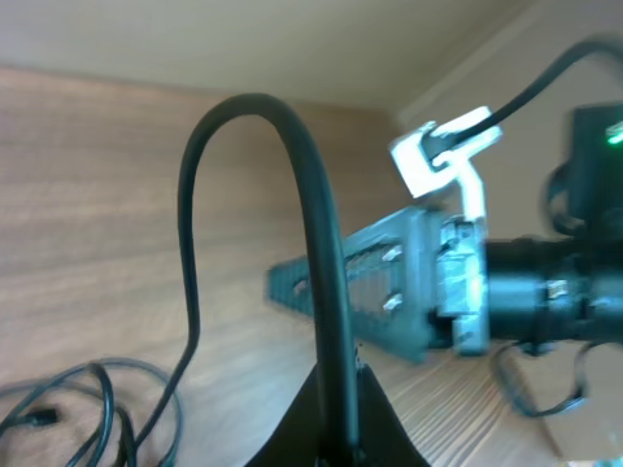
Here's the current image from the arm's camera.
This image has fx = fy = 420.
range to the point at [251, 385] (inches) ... 18.7
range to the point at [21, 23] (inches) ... 17.2
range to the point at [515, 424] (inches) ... 28.6
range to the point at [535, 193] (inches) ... 29.7
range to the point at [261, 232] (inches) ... 22.7
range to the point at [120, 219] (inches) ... 18.6
